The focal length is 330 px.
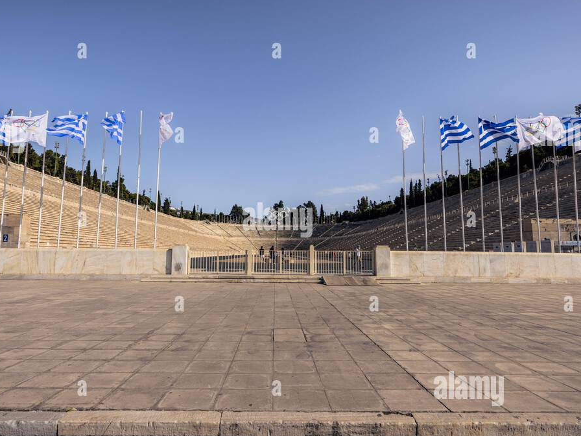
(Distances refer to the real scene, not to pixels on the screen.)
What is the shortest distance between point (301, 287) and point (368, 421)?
492 inches

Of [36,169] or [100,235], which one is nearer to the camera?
[100,235]

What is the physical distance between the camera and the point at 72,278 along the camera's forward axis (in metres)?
16.0

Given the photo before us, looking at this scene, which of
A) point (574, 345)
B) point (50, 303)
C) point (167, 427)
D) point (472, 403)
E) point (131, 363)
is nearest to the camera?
point (167, 427)

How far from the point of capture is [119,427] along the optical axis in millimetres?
2940

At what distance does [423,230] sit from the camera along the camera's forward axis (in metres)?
45.7

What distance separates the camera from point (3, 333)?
19.9 feet

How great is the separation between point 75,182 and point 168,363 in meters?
71.6

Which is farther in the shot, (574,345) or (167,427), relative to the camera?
(574,345)

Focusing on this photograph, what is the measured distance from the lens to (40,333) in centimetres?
615

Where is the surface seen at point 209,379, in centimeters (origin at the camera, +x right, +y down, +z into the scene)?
(-105, 211, 408)

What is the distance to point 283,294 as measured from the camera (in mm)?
12517

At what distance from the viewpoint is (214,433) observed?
9.70 feet

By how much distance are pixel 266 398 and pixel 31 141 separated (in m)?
22.9

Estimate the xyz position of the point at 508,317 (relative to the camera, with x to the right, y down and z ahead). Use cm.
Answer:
(554, 259, 848)

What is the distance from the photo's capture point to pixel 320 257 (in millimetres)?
18036

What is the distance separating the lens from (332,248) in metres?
72.6

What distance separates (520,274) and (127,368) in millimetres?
18727

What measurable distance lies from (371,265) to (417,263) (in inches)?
95.2

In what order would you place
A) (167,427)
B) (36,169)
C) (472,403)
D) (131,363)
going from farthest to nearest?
(36,169), (131,363), (472,403), (167,427)

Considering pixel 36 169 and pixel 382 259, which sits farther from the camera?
pixel 36 169

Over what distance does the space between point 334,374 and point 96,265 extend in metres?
16.0

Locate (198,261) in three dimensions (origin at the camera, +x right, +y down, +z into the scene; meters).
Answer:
(-4.91, 2.36, 17.16)
